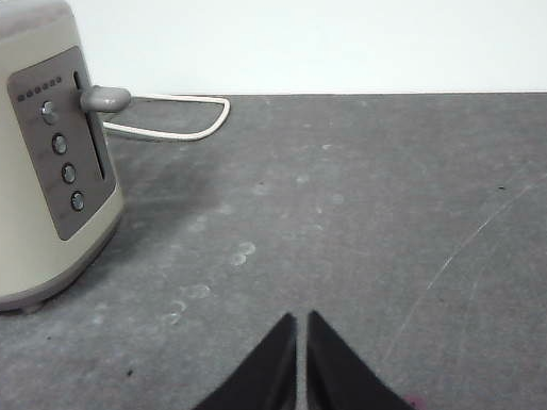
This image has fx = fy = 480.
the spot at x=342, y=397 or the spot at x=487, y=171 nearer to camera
It looks like the spot at x=342, y=397 is nearer.
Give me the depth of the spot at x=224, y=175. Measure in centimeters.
The camera is 51.0 cm from the spot at x=224, y=175.
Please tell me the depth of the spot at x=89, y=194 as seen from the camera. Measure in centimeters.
Estimated at 35.6 cm.
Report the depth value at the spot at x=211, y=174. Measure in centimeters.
Close to 51.4 cm.
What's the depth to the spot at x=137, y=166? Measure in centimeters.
Its depth is about 54.3 cm.
